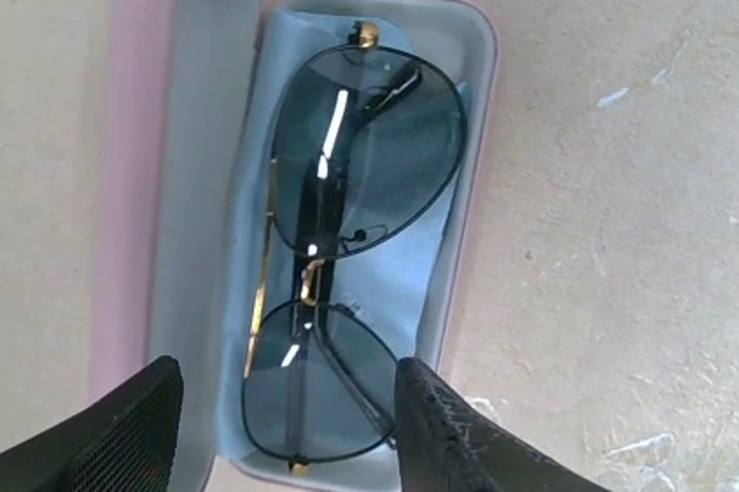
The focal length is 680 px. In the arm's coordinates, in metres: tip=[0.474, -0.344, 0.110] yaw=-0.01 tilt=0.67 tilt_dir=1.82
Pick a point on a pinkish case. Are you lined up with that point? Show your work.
Pinkish case: pixel (182, 196)
Where the gripper would land, going straight down: (347, 291)
Offset right in the picture ≈ -0.029 m
Offset up in the picture ≈ 0.037 m
Picture right, in the arm's axes = (cos(yaw), sin(yaw)) = (cos(-0.01), sin(-0.01)) = (1.000, -0.010)
Picture up, in the arm's axes = (-sin(yaw), cos(yaw)) = (0.010, 1.000)
Move = offset right * picture right + offset up * picture up = -0.029 * (1.000, -0.010) + 0.037 * (0.010, 1.000) = (-0.029, 0.037) m
New position = tip + move = (0.474, -0.344) + (-0.029, 0.037) = (0.445, -0.307) m
Distance to move = sqrt((-0.029)^2 + 0.037^2) = 0.047 m
Lined up (within 0.02 m)? 0.047 >= 0.02, so no
